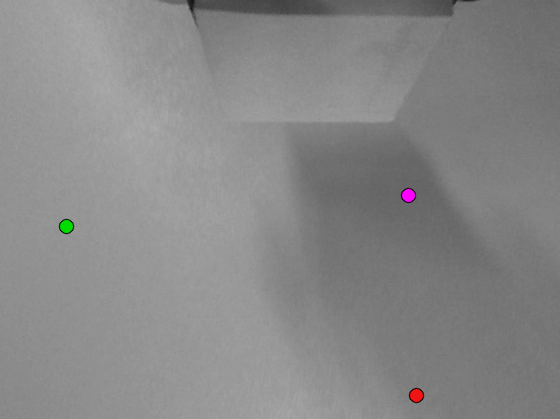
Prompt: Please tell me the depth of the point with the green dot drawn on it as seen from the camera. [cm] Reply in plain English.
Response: 24cm.

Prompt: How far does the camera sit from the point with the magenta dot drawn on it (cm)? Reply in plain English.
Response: About 24cm from the camera.

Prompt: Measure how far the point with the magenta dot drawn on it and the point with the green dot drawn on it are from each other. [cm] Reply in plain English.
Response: roughly 18cm

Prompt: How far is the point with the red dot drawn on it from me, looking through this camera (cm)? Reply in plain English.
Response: 22cm from the camera.

